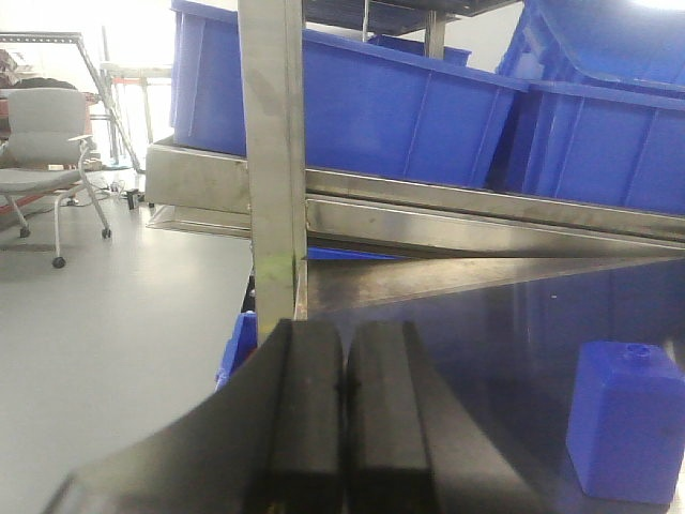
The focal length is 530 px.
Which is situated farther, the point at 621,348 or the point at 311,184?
the point at 311,184

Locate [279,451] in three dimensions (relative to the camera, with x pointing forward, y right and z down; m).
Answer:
(0.071, -0.007, 0.029)

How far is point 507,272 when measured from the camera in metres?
0.593

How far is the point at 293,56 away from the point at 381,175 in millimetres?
200

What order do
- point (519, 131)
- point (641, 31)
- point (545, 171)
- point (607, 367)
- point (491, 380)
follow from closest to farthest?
point (607, 367) → point (491, 380) → point (545, 171) → point (519, 131) → point (641, 31)

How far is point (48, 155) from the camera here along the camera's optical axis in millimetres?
2667

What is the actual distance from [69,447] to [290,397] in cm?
151.2

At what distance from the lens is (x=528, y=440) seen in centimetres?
31.9

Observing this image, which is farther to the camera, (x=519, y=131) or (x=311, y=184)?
(x=519, y=131)

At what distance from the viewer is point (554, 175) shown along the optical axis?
0.694 m

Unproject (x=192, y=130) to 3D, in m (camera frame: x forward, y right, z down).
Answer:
(0.659, -0.172, -0.127)

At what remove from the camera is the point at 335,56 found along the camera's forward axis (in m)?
0.658

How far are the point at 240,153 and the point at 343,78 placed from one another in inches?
6.33

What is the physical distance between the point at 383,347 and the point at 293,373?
18 millimetres

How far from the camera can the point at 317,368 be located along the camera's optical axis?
93mm

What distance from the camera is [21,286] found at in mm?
2299

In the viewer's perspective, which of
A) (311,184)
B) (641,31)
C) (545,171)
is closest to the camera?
(311,184)

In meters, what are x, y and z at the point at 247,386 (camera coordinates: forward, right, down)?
(0.087, -0.014, 0.025)

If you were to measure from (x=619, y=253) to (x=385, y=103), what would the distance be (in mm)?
346

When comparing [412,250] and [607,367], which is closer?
[607,367]

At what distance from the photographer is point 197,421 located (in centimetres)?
7.6

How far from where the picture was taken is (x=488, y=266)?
60.9 centimetres

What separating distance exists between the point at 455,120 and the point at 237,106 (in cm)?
28.9
